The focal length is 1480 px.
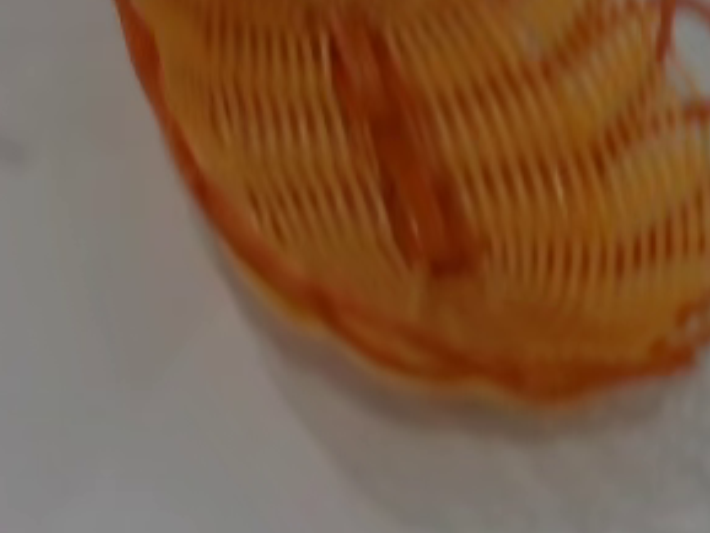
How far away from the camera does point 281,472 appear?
283mm

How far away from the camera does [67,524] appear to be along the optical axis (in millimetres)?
272

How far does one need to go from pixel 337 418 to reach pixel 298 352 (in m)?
0.017

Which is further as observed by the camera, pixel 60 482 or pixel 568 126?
pixel 568 126

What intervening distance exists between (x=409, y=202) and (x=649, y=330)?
0.198ft

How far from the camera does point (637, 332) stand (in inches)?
11.30

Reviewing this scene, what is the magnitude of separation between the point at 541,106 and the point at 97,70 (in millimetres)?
102

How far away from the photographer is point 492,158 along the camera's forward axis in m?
0.327

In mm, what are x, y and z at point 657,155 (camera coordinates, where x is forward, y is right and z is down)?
(313, 64, -23)

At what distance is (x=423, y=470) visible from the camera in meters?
0.288

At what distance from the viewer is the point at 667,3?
316 millimetres

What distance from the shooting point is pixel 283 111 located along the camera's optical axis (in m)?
0.325

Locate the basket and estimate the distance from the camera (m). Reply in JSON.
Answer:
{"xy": [445, 106], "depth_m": 0.335}

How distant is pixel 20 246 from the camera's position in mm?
306

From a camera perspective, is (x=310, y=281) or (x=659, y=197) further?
(x=659, y=197)

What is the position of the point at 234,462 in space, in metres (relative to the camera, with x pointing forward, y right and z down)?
(0.283, -0.023, 0.037)
